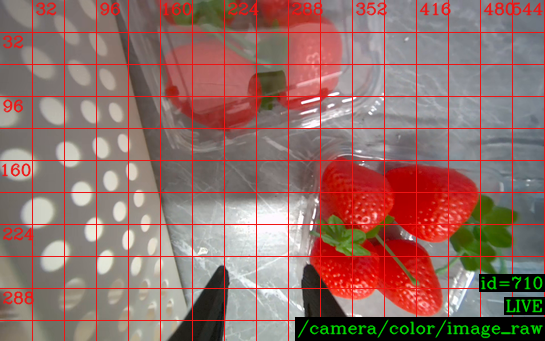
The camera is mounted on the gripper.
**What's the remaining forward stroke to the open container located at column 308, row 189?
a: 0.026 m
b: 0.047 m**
b

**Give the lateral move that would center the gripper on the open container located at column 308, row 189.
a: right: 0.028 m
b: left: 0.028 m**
a

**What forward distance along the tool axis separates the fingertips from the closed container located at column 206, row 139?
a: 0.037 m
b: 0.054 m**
b

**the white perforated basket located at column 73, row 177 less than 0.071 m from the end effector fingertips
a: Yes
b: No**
b

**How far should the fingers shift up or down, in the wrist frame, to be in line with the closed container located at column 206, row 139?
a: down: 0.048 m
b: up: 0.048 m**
b

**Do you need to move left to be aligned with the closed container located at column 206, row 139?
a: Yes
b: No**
a

